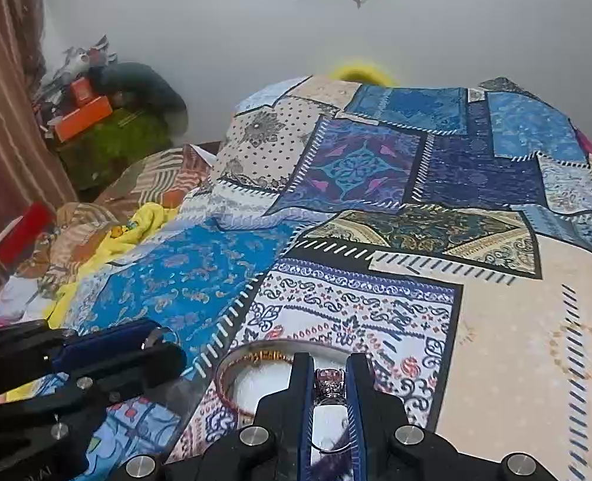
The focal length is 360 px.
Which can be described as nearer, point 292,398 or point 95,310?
point 292,398

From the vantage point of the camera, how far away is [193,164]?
110.2 cm

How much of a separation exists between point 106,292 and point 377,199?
0.377 meters

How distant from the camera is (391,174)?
53.7cm

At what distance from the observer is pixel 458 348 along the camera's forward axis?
23.7 centimetres

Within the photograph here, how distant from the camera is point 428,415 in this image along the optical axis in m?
0.202

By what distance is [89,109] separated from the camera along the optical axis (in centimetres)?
134.5

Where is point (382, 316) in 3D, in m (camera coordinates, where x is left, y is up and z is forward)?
(-0.067, -0.059, 0.275)

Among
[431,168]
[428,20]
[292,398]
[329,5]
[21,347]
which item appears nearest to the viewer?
[292,398]

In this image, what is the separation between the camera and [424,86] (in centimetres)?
129.8

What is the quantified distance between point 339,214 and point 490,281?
0.223 metres

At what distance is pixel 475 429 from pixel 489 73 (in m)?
1.385

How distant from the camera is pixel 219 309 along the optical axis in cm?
32.4

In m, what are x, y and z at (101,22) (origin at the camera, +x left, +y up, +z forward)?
(1.081, 1.217, 1.531)

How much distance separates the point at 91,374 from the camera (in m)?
0.122

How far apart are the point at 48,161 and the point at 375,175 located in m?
1.777

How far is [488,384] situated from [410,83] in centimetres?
136.1

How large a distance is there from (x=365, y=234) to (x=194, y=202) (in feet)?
1.304

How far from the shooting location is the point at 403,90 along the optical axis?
0.789 meters

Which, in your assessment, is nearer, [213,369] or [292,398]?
[292,398]

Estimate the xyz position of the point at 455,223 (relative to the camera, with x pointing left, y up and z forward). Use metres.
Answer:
(-0.170, 0.021, 0.365)

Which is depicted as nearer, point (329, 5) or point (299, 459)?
point (299, 459)

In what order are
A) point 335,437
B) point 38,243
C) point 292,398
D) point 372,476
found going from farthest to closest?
point 38,243 → point 335,437 → point 292,398 → point 372,476
